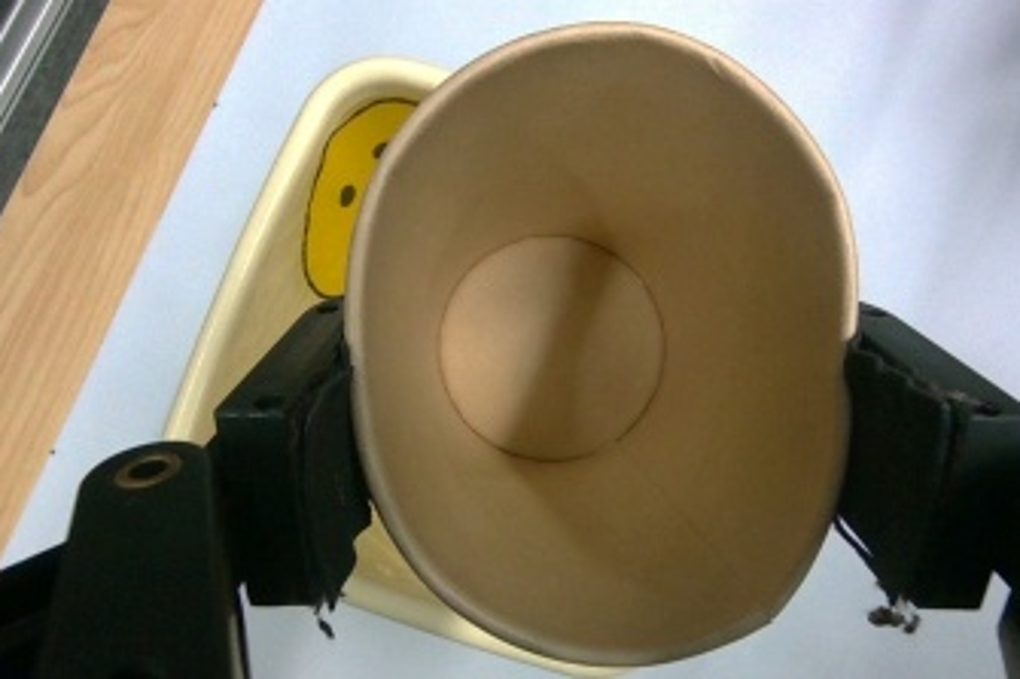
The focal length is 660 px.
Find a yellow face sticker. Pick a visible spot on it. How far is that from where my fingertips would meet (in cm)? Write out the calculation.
Where the fingertips would meet: pixel (586, 358), depth ~ 11.4 cm
Yellow face sticker: pixel (357, 141), depth ~ 22.7 cm
Ahead = object depth - fingertip depth = 22.7 - 11.4 = 11.3 cm
Right of the fingertips ~ -6.9 cm
Down from the fingertips ~ -6.7 cm
Distance = sqrt(ahead**2 + right**2 + down**2) = sqrt(11.3**2 + (-6.9)**2 + (-6.7)**2) = 14.8 cm
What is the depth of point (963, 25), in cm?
36.8
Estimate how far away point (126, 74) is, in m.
0.38
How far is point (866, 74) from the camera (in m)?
0.36
